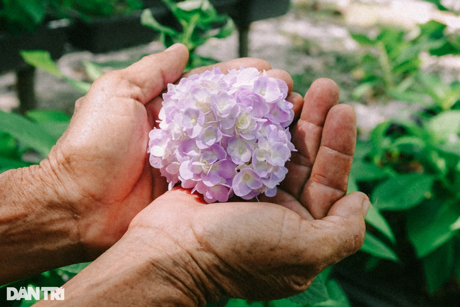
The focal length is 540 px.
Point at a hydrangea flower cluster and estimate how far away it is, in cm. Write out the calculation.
Position in the image: (223, 133)
Opposite edges: (147, 151), (292, 118)
Span in pixels = √((292 - 147)² + (151 - 118)²) = 149 px
Actual span ≈ 10.0 cm
Distance = focal length × actual span / span in pixels = 540 × 10.0 / 149 = 36.2 cm
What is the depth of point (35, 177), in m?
0.381
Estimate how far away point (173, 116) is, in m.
0.369
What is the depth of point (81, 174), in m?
0.372
